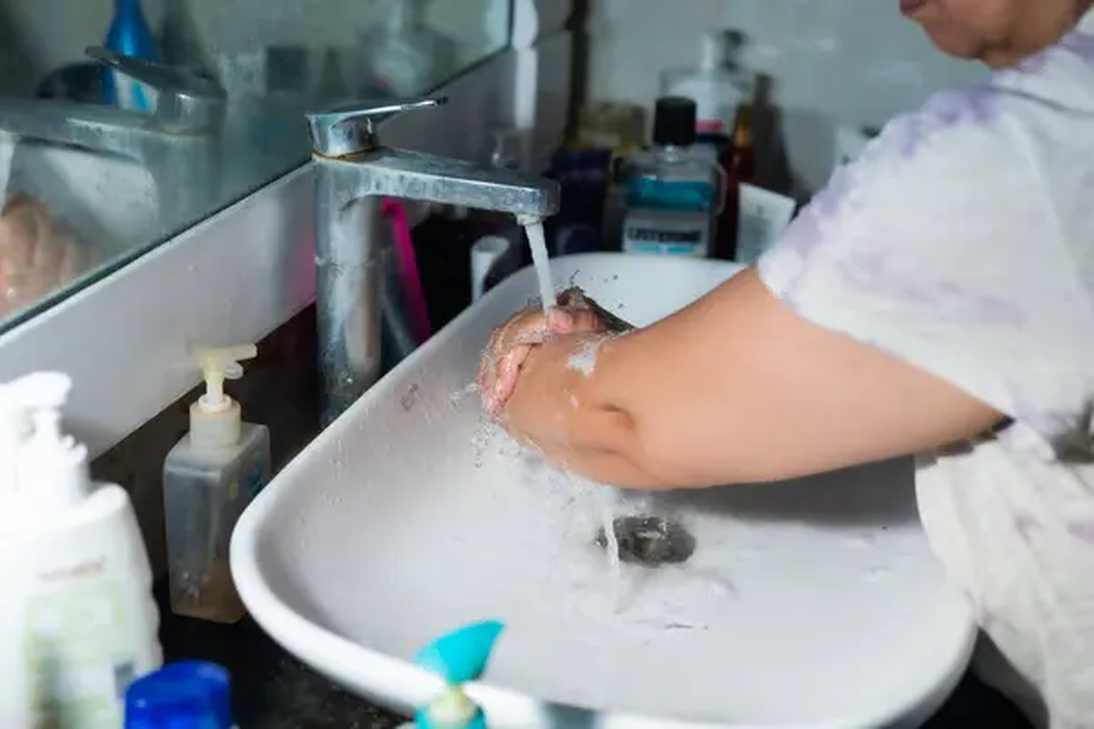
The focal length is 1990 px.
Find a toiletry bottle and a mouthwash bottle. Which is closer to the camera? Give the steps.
Toiletry bottle: at (212, 491), depth ≈ 125.9 cm
Mouthwash bottle: at (671, 188), depth ≈ 183.9 cm
Comparison: 125.9 < 183.9
Answer: toiletry bottle
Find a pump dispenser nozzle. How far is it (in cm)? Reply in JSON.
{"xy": [214, 401], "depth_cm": 127.0}
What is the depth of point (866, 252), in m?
1.052
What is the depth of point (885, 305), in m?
1.041
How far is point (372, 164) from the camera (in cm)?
132.0
